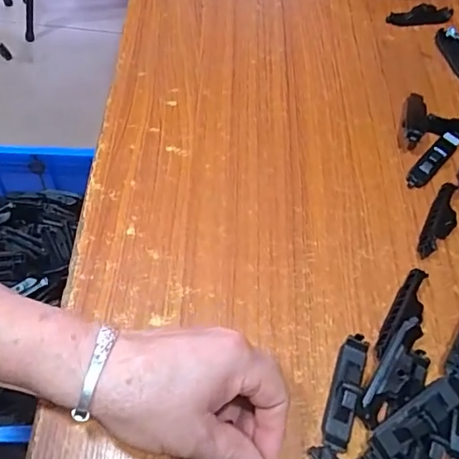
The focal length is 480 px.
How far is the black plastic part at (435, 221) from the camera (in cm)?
41.8
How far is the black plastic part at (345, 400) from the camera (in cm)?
33.0
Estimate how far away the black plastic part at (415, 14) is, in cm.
57.4
